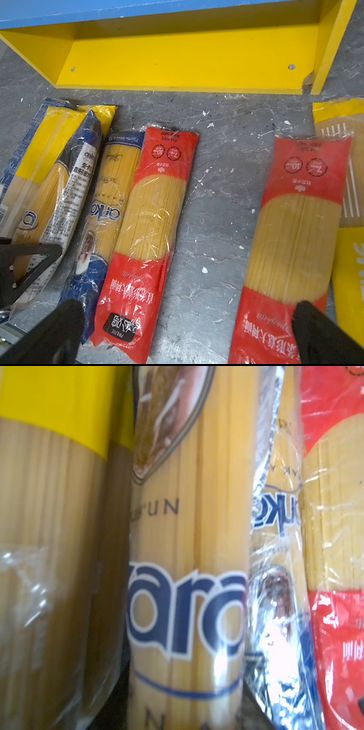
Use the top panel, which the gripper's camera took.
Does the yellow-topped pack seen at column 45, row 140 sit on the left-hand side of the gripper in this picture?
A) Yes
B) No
A
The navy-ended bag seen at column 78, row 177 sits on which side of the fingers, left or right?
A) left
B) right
A
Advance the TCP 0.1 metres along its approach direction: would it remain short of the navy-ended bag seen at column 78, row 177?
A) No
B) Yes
B
